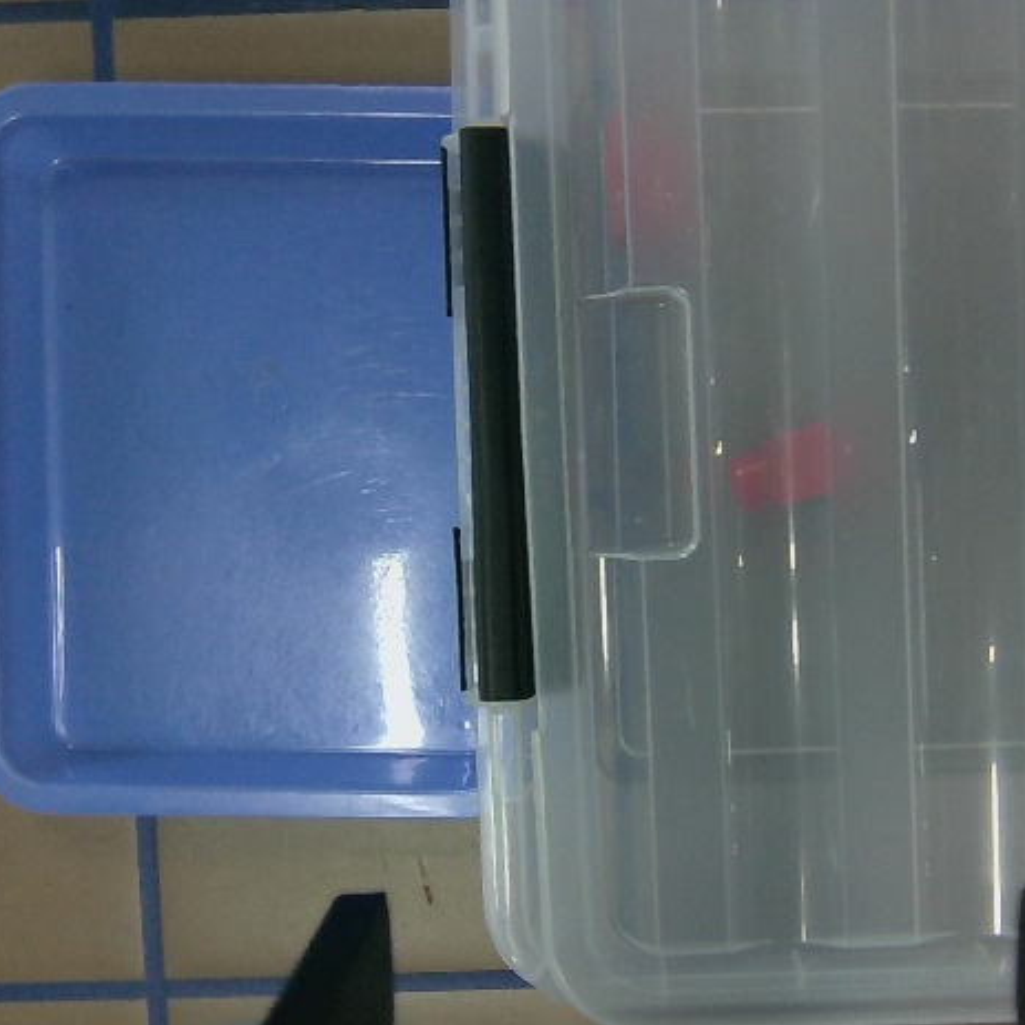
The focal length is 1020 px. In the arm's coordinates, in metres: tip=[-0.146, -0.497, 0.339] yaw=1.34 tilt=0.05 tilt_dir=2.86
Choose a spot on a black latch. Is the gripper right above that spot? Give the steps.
Black latch: pixel (499, 419)
Going straight down, the gripper lands at: (655, 612)
Gap right in the picture ≈ -0.052 m
Gap up in the picture ≈ 0.084 m
Picture right, in the arm's axes = (cos(yaw), sin(yaw)) = (cos(1.34), sin(1.34)) = (0.229, 0.973)
Picture up, in the arm's axes = (-sin(yaw), cos(yaw)) = (-0.973, 0.229)
Move = gap right * picture right + gap up * picture up = -0.052 * (0.229, 0.973) + 0.084 * (-0.973, 0.229) = (-0.094, -0.031) m
New position = tip + move = (-0.146, -0.497) + (-0.094, -0.031) = (-0.240, -0.528) m
Length of the move = sqrt((-0.094)^2 + (-0.031)^2) = 0.099 m
Lined up (within 0.02 m)? 0.099 >= 0.02, so no
